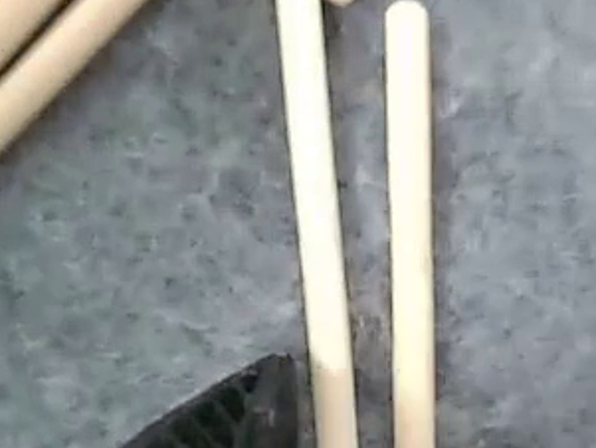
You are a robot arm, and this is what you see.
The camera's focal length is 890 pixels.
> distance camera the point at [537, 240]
about 0.121 m
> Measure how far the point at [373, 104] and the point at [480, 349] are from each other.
about 0.037 m
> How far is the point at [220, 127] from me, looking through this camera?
about 0.122 m
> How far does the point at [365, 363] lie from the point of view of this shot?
about 0.125 m
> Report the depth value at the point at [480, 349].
about 0.124 m
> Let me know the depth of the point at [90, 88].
about 0.123 m
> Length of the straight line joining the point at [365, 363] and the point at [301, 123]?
about 0.035 m
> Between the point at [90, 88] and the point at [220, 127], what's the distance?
about 0.018 m
